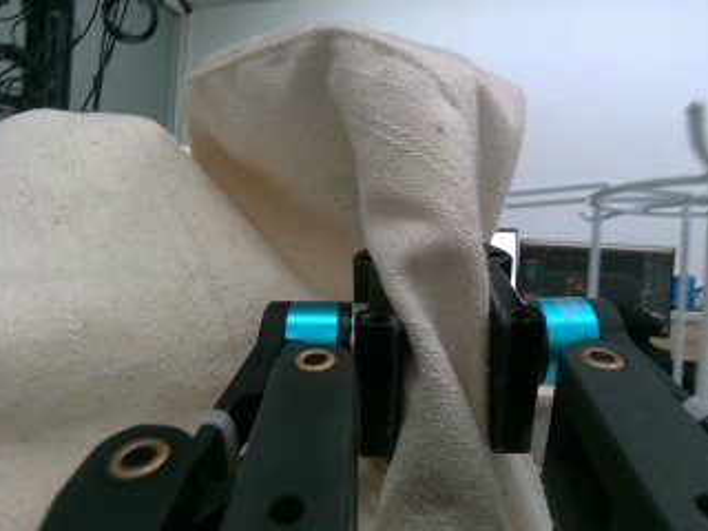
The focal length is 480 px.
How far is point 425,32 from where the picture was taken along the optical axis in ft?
10.599

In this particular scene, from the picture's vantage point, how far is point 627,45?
2.839 metres

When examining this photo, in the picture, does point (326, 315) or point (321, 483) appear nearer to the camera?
point (321, 483)

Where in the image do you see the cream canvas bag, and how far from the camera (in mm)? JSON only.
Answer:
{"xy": [441, 332], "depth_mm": 87}

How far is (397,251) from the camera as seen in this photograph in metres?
0.087

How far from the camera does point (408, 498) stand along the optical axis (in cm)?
8.3

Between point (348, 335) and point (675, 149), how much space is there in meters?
3.356

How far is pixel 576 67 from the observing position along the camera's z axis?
292.3cm

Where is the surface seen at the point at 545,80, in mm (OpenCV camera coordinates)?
(1213, -1171, 2977)

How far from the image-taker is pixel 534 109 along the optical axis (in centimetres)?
298.8

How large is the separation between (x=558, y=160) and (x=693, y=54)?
969 millimetres

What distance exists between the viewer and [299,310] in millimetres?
89

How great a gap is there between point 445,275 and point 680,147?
3356 millimetres

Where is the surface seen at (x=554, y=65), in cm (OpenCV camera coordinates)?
(126.6, -126.6, 296.3)

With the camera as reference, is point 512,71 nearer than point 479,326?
No

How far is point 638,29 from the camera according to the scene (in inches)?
111.22

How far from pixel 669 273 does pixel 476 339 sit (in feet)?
6.462

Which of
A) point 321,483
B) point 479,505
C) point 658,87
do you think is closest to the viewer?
point 321,483
